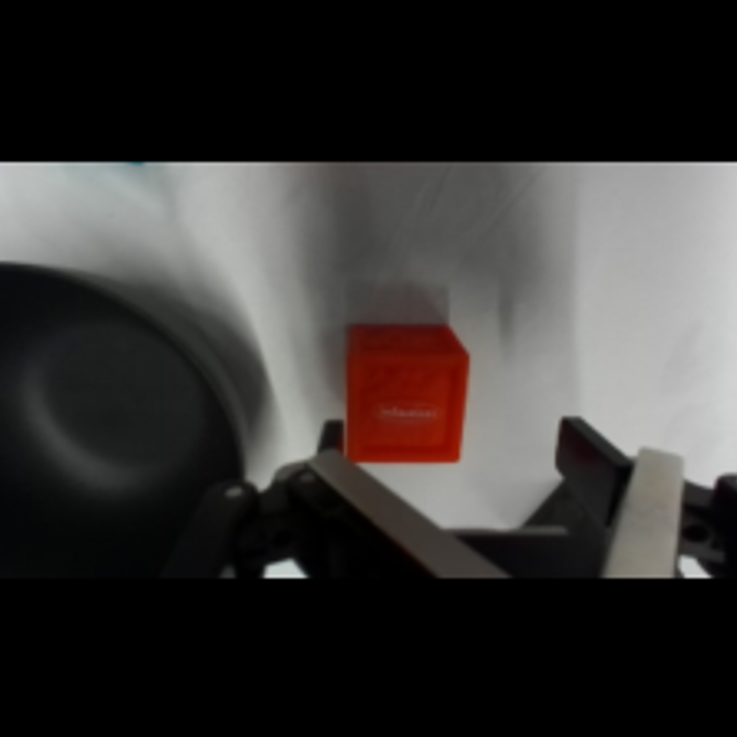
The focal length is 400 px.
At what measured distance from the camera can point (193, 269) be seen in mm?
214

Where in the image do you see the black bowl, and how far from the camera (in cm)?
(100, 421), 24.0 cm

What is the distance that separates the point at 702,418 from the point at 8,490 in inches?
16.20

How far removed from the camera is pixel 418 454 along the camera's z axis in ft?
0.650

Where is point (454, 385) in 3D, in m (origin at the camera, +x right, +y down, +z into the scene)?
(0.040, 0.008, 0.187)

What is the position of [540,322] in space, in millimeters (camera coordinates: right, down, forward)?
(97, -26, 226)

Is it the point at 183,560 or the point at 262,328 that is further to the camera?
the point at 262,328

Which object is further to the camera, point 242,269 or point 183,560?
point 242,269

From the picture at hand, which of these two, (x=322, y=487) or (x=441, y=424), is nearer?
(x=322, y=487)

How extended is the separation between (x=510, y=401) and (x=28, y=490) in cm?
28.6

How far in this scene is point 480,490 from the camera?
262mm

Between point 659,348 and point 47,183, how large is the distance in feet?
1.112

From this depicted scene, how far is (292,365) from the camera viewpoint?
0.232 meters

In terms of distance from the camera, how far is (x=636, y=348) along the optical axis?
0.232m

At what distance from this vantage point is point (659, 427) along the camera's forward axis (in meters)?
0.249

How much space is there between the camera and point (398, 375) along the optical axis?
0.602 ft

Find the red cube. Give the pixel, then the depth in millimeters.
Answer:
(408,394), 187 millimeters

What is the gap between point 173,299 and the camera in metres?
0.219

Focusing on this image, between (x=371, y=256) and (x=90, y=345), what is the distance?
16.4cm
